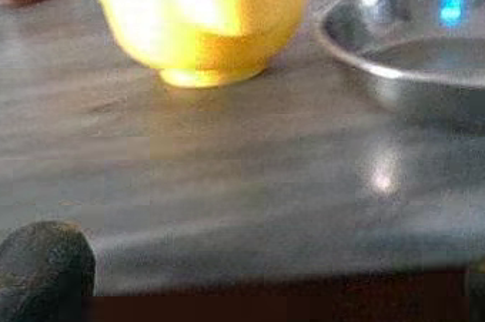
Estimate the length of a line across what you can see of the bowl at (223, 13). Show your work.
Physical size ≈ 9.8 cm
Edge pixels: (103, 13), (304, 13)
Size in the image = 304 − 103 = 201 px
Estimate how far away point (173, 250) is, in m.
0.199
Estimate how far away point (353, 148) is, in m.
0.241
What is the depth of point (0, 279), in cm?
7.8
